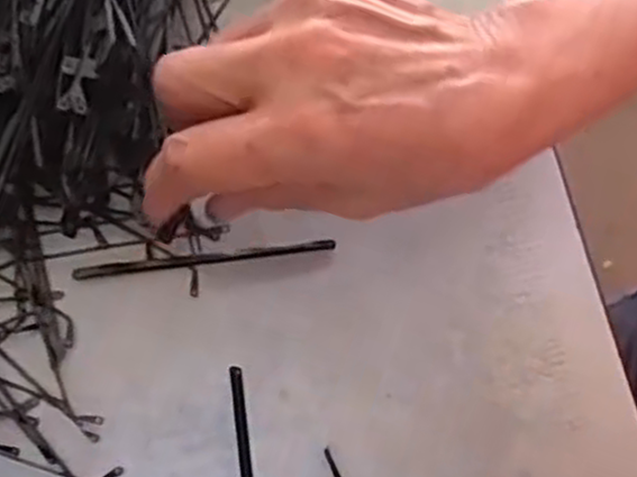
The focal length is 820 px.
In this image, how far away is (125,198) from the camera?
1.113ft

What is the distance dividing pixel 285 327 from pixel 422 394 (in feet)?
0.19

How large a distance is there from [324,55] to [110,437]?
16.0 centimetres

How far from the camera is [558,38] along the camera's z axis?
26.6 centimetres

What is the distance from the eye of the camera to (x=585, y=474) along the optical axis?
0.28m

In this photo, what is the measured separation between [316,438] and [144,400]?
65 mm

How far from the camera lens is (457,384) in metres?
0.30

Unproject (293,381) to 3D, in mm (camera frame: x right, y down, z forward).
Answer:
(-9, 54, 307)

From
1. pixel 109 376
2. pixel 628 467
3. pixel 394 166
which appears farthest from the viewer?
pixel 109 376

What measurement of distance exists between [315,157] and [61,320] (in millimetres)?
135

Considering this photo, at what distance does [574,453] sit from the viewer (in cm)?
28.7

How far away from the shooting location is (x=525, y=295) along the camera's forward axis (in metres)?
0.31

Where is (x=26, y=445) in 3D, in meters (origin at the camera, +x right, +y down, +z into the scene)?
(-0.105, 0.075, 0.307)

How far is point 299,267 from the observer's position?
0.32 meters

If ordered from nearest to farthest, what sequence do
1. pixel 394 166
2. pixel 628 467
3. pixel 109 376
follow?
1. pixel 394 166
2. pixel 628 467
3. pixel 109 376

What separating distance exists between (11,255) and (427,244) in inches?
6.34

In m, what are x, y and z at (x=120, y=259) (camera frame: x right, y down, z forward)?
(-0.075, 0.009, 0.325)

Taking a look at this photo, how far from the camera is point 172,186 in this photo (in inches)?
10.50

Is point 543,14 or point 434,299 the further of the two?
point 434,299

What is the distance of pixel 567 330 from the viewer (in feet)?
1.00

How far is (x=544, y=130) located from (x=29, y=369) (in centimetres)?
20.7

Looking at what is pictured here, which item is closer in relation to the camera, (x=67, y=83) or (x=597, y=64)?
(x=597, y=64)

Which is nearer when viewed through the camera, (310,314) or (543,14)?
(543,14)
